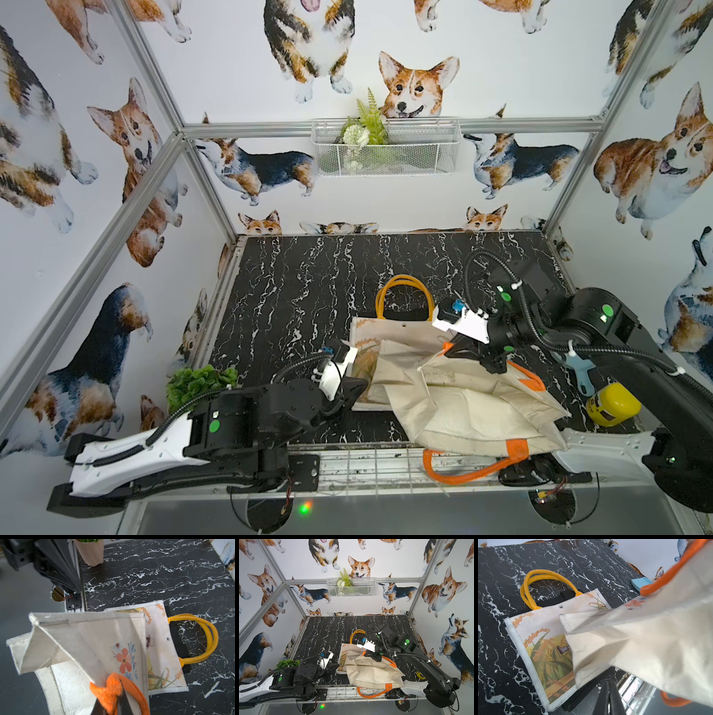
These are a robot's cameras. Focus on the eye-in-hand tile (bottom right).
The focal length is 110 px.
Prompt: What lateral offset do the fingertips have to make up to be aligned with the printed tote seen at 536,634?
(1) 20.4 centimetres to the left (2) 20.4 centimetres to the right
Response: 1

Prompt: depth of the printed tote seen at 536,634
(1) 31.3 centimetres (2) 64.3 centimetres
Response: 1

